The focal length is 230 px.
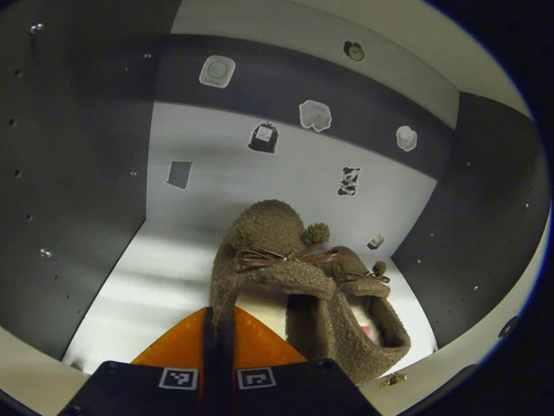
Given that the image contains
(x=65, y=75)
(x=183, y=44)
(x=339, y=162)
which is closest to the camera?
(x=65, y=75)

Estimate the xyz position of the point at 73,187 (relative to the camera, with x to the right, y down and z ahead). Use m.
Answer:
(-0.149, -0.018, 0.113)

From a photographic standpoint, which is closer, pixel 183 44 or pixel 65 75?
pixel 65 75

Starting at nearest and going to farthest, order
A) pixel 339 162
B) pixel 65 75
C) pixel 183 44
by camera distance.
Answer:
pixel 65 75
pixel 183 44
pixel 339 162

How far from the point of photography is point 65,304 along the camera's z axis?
10.7 cm

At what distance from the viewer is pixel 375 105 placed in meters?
0.28

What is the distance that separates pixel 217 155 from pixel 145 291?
22.1 centimetres

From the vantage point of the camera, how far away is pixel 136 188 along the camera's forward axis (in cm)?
25.2

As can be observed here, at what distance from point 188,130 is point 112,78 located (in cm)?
14.4

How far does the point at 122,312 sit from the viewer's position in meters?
0.17

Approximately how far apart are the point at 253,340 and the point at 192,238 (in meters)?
0.26

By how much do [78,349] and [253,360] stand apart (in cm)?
19.1

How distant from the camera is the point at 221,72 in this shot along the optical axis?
0.755 feet

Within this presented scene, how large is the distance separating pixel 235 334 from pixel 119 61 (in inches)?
9.86

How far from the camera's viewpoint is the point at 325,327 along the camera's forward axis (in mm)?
132

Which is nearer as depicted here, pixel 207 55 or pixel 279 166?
pixel 207 55

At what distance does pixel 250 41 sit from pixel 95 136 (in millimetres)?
235

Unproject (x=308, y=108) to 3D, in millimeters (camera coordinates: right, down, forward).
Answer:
(51, -152, 276)

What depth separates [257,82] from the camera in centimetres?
24.6

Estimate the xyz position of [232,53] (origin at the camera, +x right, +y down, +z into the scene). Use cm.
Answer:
(-4.0, -22.6, 21.8)

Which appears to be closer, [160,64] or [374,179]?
[160,64]

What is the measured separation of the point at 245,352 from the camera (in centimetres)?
8.0

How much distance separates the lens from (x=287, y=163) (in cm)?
31.3
